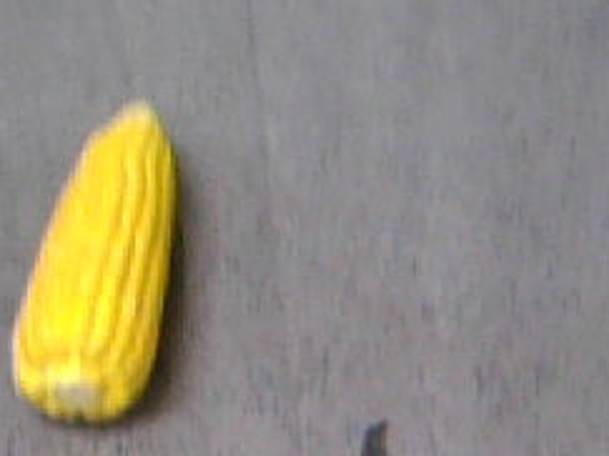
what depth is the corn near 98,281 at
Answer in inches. Depth: 17.7 inches.
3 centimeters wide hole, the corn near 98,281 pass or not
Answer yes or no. no
